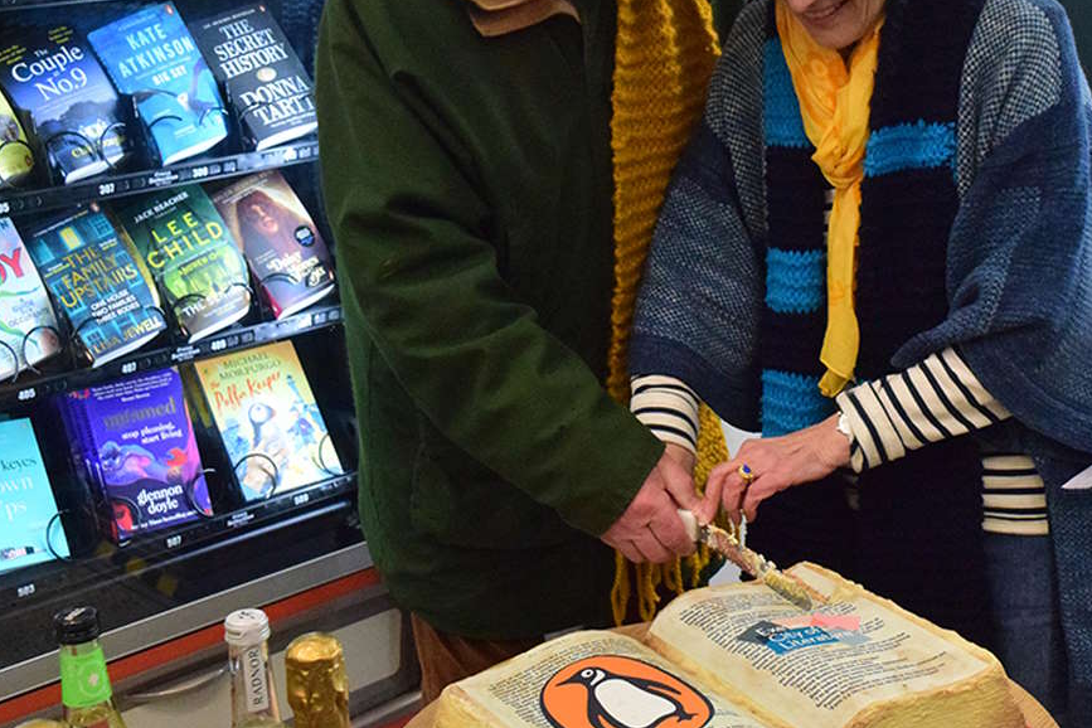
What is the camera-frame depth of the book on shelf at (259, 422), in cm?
264.8
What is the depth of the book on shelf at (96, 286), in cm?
245.3
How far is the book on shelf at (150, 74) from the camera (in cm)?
249.8
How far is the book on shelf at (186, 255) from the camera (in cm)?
254.9
